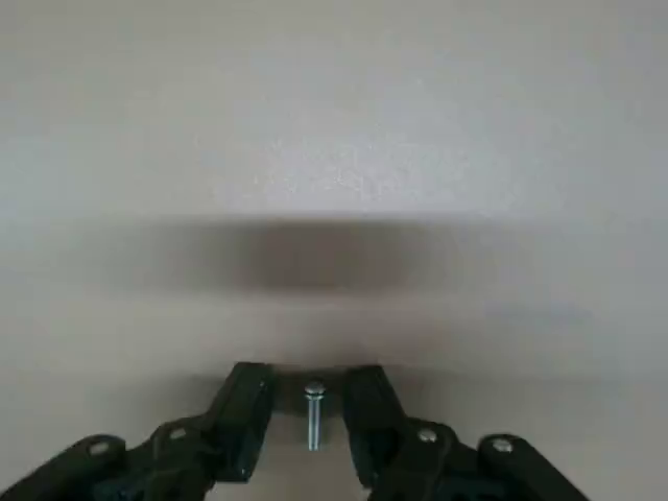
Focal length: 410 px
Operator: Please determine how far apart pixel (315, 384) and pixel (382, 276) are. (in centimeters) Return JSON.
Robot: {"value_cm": 5.1}
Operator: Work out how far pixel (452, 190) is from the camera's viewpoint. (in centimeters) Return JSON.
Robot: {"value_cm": 15.4}
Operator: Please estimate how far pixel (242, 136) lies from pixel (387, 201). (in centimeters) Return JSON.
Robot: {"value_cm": 6.1}
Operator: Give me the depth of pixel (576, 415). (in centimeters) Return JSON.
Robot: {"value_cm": 16.2}
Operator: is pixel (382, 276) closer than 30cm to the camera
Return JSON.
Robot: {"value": true}
